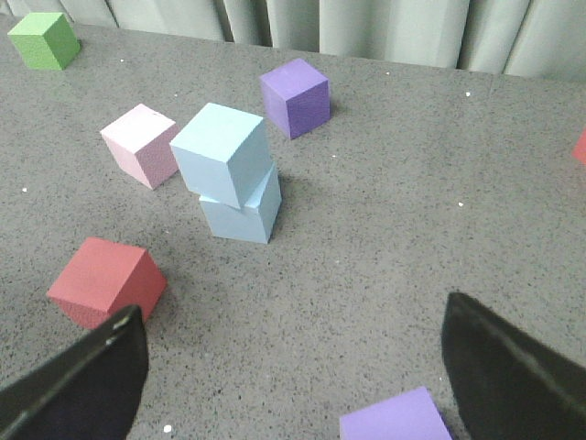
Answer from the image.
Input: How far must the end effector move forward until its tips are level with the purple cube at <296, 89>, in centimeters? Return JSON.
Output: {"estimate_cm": 43.1}
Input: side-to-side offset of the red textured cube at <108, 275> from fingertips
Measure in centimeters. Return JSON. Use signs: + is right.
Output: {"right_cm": -15.6}
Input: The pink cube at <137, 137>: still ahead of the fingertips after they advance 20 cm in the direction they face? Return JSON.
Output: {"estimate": true}
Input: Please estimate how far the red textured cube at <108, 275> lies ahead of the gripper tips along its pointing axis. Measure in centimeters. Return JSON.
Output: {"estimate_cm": 23.5}
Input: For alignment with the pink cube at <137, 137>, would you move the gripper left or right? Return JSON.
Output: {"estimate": "left"}
